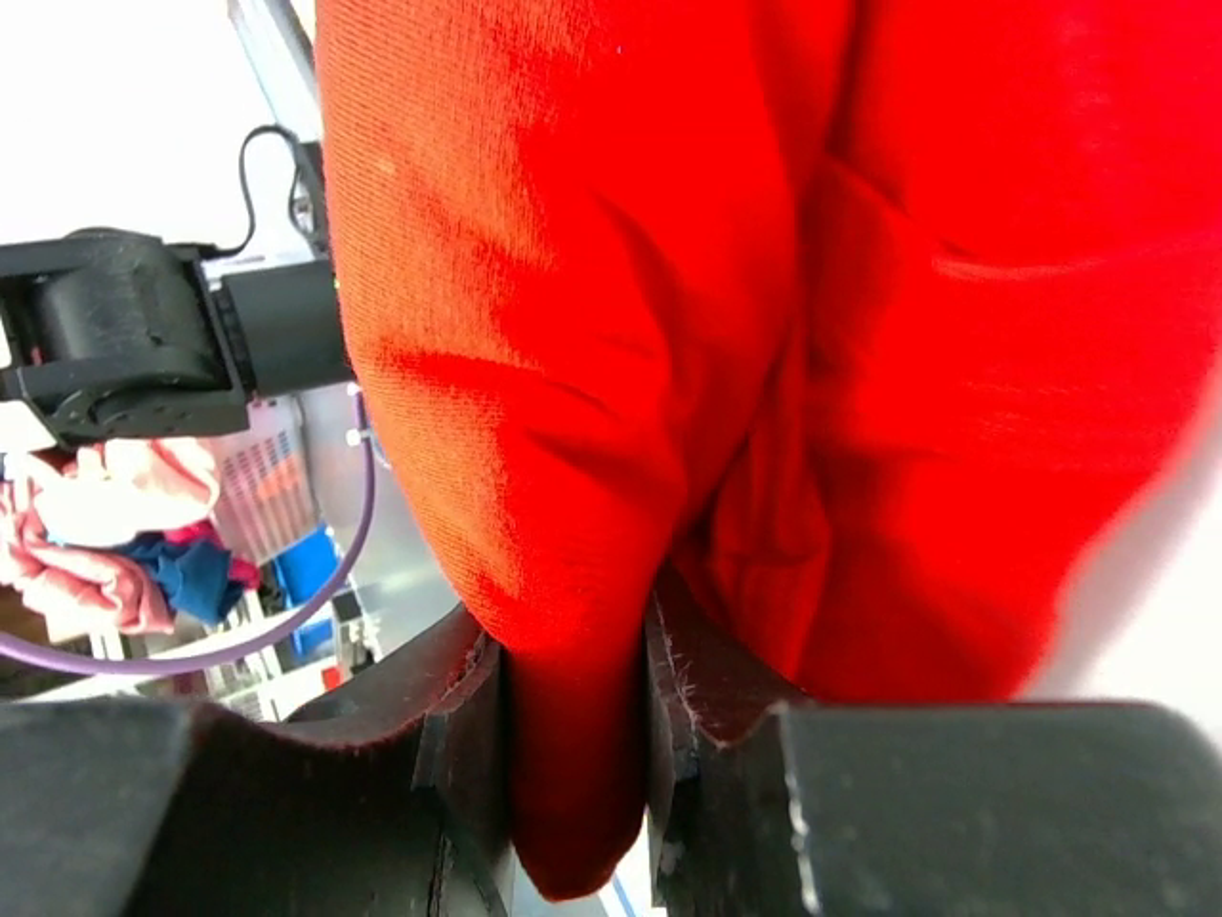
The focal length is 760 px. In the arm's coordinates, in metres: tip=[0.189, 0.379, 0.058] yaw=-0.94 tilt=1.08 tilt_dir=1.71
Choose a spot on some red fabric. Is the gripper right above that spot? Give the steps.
Red fabric: pixel (571, 342)
Going straight down, the gripper lands at: (675, 532)
Error right in the picture ≈ 0.036 m, ignoring height (the point only appears left of the landing spot because of the viewpoint)
Error up in the picture ≈ 0.056 m
Picture right, in the arm's axes = (cos(yaw), sin(yaw)) = (cos(-0.94), sin(-0.94)) = (0.590, -0.808)
Picture up, in the arm's axes = (-sin(yaw), cos(yaw)) = (0.808, 0.590)
Move = error right · picture right + error up · picture up = 0.036 · (0.590, -0.808) + 0.056 · (0.808, 0.590) = (0.066, 0.004) m
Target = tip + move = (0.189, 0.379) + (0.066, 0.004) = (0.255, 0.383) m
Length of the move = √(0.066² + 0.004²) = 0.066 m
Lined up (within 0.02 m)? 0.066 ≥ 0.02, so no
